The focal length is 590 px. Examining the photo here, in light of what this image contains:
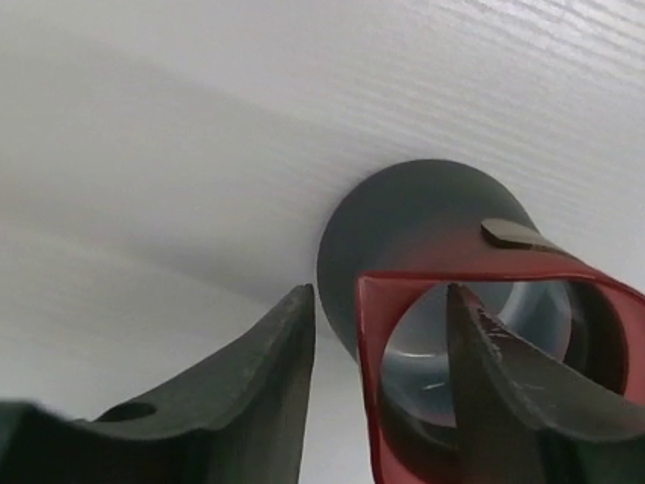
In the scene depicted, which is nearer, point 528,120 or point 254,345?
point 254,345

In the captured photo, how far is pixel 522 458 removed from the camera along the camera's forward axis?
64mm

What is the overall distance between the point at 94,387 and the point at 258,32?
156 millimetres

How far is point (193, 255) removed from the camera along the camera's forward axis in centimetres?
24.0

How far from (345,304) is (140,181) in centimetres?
9.2

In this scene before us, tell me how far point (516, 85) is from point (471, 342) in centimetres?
15.5

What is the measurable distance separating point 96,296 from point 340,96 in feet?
0.41

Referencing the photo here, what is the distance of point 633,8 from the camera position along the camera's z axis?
0.720 ft

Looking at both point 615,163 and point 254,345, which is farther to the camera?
point 615,163

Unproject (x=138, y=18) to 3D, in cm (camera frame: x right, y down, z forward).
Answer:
(-6.6, -8.1, 21.9)

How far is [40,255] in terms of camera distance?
9.44 inches

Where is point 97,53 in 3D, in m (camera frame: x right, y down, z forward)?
(-0.081, -0.068, 0.222)

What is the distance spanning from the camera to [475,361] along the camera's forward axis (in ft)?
0.32

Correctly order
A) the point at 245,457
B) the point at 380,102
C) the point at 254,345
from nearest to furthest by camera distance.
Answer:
the point at 245,457
the point at 254,345
the point at 380,102

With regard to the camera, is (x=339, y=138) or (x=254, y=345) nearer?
(x=254, y=345)

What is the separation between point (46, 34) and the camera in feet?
0.72

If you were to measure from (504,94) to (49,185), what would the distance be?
178 millimetres

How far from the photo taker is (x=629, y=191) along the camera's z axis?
23.7cm

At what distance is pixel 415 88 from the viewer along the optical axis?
0.23m

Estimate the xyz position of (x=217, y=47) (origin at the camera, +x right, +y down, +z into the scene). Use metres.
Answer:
(-0.038, -0.072, 0.222)

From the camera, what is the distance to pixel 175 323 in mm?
247

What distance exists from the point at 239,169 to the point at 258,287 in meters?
0.05

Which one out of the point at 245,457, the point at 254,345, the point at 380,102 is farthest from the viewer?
the point at 380,102
